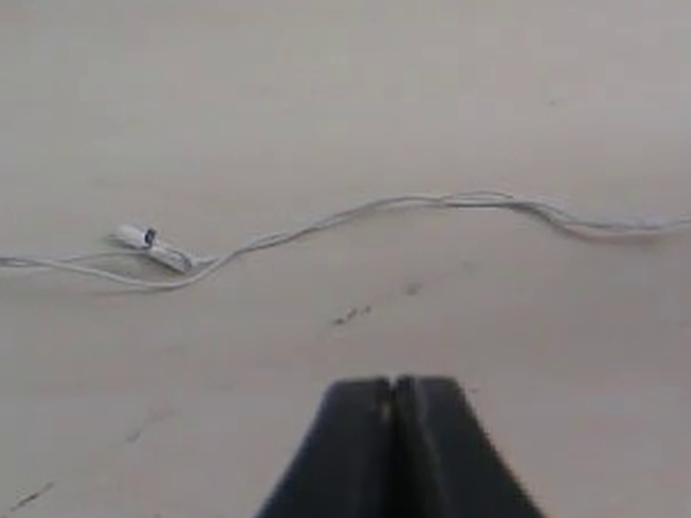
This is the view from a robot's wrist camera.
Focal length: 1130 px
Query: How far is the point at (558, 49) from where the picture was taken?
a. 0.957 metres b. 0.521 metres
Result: b. 0.521 metres
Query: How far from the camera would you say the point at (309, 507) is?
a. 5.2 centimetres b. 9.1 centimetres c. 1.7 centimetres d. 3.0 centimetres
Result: b. 9.1 centimetres
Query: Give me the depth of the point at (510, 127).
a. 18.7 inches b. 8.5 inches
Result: a. 18.7 inches
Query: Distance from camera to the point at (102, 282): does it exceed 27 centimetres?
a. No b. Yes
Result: b. Yes
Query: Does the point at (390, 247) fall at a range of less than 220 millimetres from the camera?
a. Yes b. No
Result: b. No
